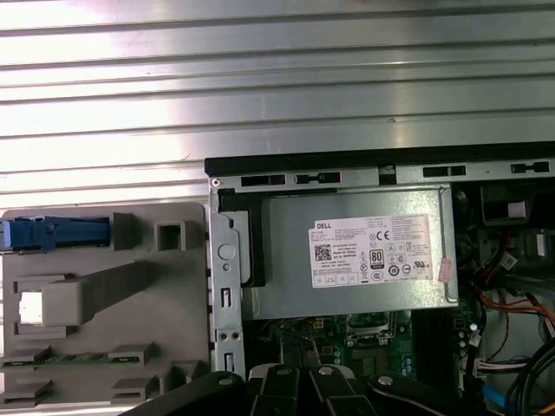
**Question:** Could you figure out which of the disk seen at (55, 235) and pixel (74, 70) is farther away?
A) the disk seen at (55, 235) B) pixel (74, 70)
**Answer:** B) pixel (74, 70)

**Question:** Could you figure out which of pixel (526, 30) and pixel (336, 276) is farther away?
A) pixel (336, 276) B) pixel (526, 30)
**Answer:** B) pixel (526, 30)

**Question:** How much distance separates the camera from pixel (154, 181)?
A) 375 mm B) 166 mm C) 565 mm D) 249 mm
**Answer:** A) 375 mm

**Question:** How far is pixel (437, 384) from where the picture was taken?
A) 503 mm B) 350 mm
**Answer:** B) 350 mm

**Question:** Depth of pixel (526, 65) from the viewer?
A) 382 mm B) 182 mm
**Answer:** A) 382 mm

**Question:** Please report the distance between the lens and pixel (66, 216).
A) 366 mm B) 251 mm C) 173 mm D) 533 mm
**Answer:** A) 366 mm

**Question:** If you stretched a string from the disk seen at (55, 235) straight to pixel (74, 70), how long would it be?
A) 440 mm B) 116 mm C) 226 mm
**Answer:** C) 226 mm

